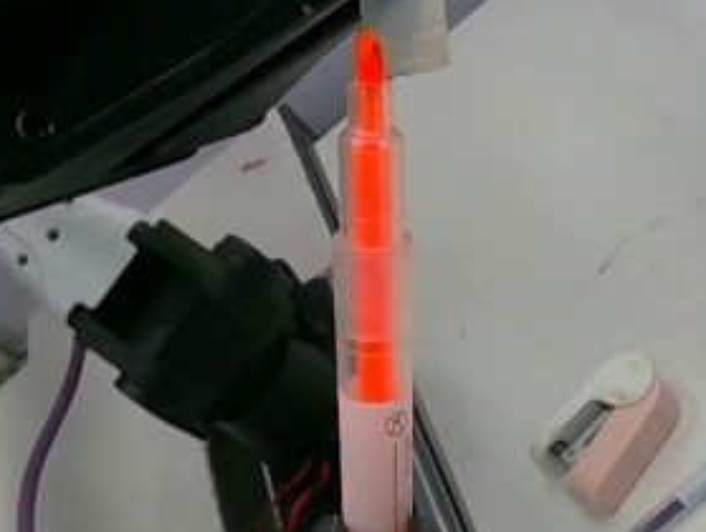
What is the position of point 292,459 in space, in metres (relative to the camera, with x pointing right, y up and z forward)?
(-0.032, -0.102, 0.517)

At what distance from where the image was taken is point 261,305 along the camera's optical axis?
0.466m

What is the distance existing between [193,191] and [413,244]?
238 millimetres

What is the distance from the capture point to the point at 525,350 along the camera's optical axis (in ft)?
1.612

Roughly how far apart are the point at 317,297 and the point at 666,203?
7.91 inches

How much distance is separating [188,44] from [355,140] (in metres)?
0.031

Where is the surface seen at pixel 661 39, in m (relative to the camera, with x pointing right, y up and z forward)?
(0.170, 0.124, 0.560)

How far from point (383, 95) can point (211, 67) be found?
0.027 m

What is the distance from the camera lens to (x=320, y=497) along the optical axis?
1.619ft

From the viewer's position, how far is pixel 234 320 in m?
0.453

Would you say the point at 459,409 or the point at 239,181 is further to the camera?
the point at 239,181

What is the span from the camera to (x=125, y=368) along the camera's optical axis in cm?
44.1

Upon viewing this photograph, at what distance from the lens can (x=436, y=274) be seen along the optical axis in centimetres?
56.5

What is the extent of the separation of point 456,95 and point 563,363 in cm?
23.6

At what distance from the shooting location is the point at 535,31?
63.5cm

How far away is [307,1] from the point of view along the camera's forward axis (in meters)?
0.120

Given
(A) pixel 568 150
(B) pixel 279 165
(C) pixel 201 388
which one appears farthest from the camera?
(B) pixel 279 165

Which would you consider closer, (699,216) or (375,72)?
(375,72)

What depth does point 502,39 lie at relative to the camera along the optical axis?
652mm

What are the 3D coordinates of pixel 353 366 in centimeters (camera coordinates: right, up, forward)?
(0.0, -1.3, 12.8)

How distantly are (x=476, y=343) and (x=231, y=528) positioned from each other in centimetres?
17.0

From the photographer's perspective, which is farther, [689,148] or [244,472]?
[244,472]

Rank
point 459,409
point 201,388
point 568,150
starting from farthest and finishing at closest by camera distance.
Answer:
point 568,150 → point 459,409 → point 201,388
